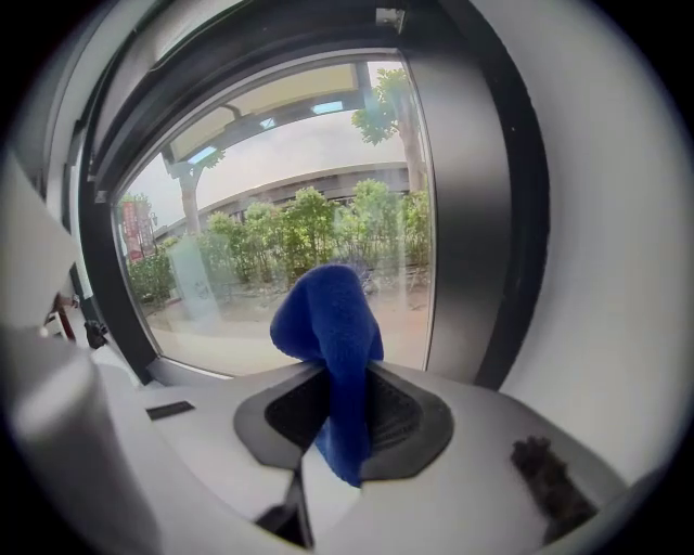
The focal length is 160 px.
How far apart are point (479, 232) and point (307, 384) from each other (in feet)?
0.536

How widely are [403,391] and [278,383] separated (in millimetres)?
59

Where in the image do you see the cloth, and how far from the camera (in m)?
(331, 326), 0.094 m

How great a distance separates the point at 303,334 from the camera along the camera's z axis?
10.7 centimetres

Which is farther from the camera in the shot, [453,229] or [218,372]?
[218,372]

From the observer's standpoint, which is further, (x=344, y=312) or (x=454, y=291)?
(x=454, y=291)

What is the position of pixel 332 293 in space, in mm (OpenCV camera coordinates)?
(-10, 10, 99)

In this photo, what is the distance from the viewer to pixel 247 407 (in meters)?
0.047

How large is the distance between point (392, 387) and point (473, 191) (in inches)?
6.15

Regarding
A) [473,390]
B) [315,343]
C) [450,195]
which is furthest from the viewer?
[450,195]

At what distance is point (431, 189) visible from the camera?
0.167 metres

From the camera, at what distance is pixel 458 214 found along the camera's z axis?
0.446 feet

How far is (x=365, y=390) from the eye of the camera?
0.276 ft

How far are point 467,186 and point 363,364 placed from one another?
0.533 ft

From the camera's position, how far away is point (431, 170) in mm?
157

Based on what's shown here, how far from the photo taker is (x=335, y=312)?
0.315ft

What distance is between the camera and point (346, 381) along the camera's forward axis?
0.272ft

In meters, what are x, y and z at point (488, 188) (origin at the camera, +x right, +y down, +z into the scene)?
(0.105, -0.068, 0.092)
